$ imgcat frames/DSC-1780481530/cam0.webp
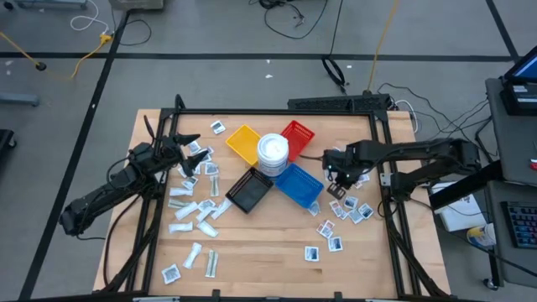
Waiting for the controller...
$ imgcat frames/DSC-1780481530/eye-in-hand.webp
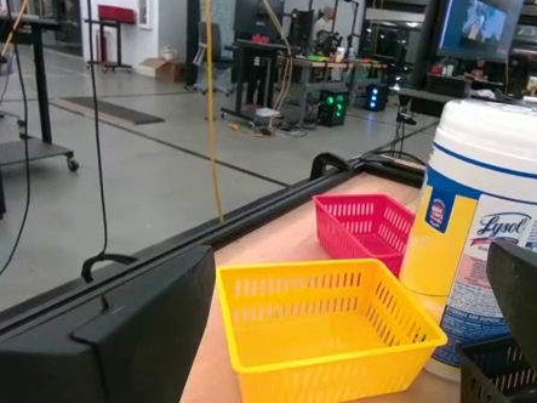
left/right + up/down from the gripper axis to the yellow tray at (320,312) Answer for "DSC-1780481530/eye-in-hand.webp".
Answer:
0.00 metres left, 0.17 metres down
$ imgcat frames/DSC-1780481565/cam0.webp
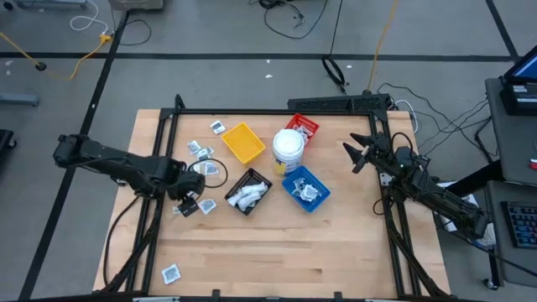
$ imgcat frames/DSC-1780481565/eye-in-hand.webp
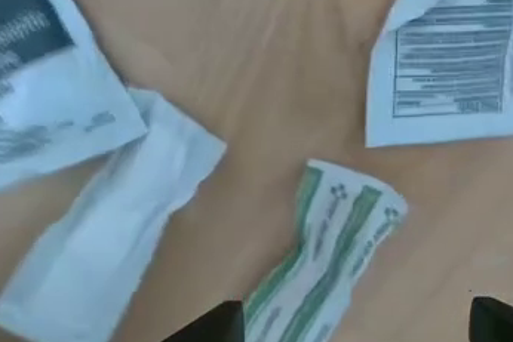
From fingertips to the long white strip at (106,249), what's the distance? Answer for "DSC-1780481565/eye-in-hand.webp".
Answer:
0.08 metres
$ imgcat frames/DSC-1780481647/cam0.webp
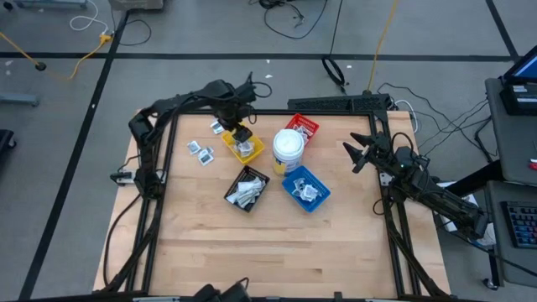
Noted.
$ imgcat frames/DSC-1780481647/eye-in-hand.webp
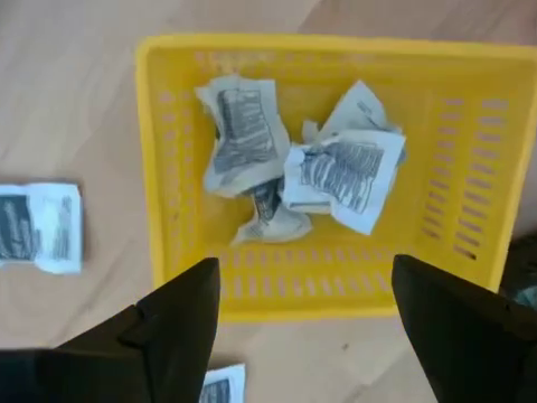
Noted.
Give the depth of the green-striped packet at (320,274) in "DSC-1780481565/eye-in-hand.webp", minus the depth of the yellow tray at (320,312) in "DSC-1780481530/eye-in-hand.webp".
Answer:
-0.19 metres
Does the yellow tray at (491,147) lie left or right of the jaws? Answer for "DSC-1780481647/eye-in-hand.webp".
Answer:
Right
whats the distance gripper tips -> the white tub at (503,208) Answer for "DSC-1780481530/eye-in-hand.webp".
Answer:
0.18 metres
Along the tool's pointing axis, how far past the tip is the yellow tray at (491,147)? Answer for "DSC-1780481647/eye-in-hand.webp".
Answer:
0.06 metres
